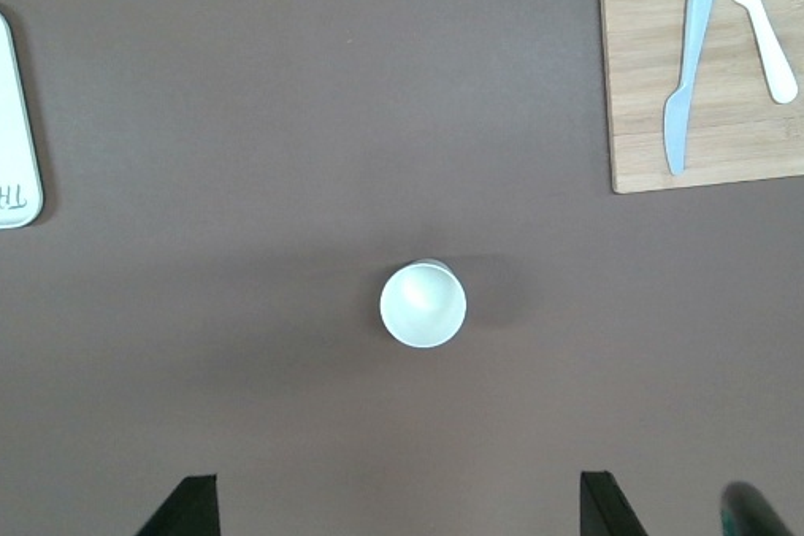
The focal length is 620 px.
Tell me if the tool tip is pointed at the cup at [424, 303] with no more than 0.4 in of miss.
No
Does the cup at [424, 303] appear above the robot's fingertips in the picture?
Yes
